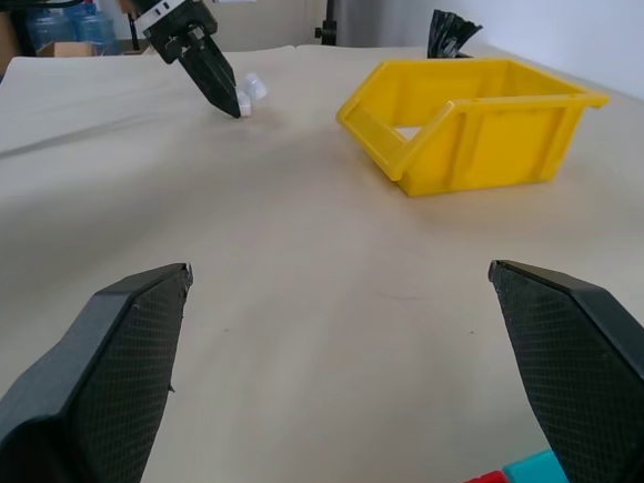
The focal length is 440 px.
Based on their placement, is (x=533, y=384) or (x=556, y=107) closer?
(x=533, y=384)

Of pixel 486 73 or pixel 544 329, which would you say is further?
pixel 486 73

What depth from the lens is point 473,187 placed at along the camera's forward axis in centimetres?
37.5

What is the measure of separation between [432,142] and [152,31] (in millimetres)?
277

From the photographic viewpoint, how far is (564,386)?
73 millimetres

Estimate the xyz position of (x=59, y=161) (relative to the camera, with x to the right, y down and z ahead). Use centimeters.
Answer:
(-23.1, -7.0, 38.1)

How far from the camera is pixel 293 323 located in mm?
243

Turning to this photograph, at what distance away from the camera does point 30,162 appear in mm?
374

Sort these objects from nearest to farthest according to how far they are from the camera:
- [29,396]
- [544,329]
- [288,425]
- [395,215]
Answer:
[29,396] < [544,329] < [288,425] < [395,215]

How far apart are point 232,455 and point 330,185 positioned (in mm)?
240

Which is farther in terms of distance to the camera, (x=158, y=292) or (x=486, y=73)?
(x=486, y=73)

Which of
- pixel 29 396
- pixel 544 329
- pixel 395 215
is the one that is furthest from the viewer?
pixel 395 215

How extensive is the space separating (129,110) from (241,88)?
0.427ft

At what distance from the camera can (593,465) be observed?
2.60 inches

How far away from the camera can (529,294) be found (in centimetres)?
8.6

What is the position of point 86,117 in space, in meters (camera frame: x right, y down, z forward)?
(-0.252, -0.133, 0.465)

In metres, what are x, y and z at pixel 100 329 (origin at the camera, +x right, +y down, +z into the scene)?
(-0.033, 0.013, 0.065)

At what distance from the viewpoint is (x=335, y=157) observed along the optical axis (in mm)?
424

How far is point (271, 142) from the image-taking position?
443 millimetres

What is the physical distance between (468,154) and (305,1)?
2.803ft

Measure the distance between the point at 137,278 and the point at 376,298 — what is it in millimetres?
192

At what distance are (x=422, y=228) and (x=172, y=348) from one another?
0.877 ft

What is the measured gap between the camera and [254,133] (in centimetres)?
46.0
